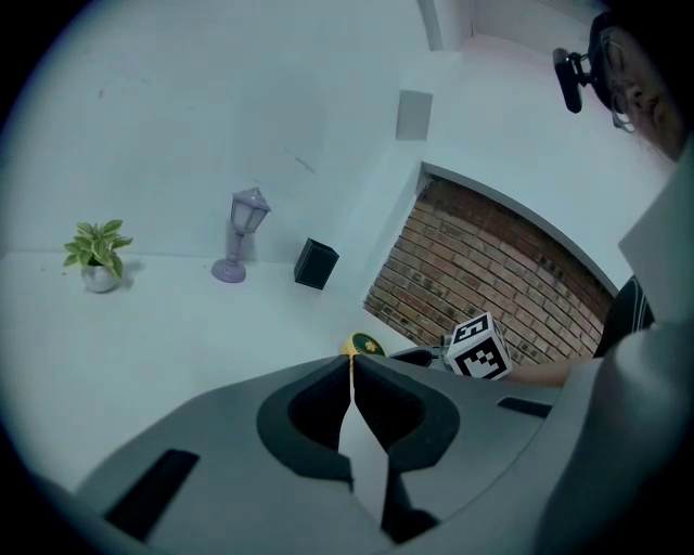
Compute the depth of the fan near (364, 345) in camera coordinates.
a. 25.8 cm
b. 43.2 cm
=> a
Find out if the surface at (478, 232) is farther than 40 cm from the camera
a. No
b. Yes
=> b
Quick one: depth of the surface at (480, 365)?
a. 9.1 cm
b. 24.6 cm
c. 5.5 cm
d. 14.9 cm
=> d
